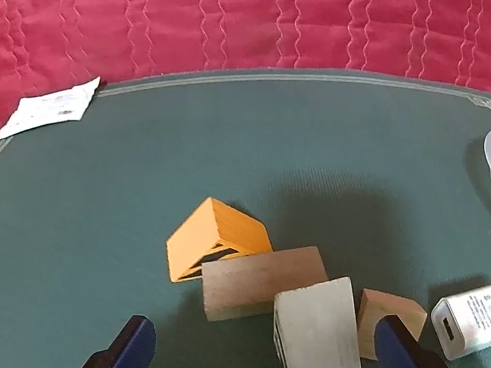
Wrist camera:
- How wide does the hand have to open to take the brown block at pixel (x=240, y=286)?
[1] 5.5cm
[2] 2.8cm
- 2
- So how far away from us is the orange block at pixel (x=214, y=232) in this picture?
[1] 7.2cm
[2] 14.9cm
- 2
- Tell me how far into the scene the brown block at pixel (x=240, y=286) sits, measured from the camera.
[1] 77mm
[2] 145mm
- 2
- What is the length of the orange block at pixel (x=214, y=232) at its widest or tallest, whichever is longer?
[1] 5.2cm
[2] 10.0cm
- 1
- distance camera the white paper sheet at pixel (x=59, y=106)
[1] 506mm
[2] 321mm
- 2
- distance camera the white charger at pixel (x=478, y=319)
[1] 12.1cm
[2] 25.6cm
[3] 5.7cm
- 1
